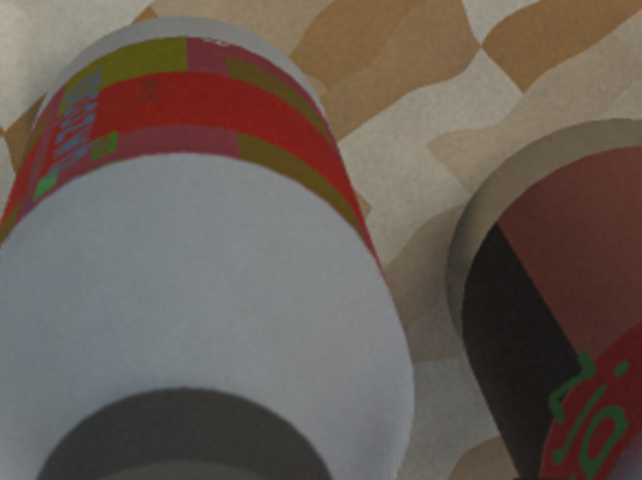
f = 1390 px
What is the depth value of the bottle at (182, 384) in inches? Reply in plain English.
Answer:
The distance from the camera to the bottle at (182, 384) comes out to 5.2 inches.
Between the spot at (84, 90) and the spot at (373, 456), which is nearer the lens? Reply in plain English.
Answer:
When the spot at (373, 456) and the spot at (84, 90) are compared by distance to the camera, the closer is the spot at (373, 456).
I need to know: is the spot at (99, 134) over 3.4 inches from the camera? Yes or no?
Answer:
yes
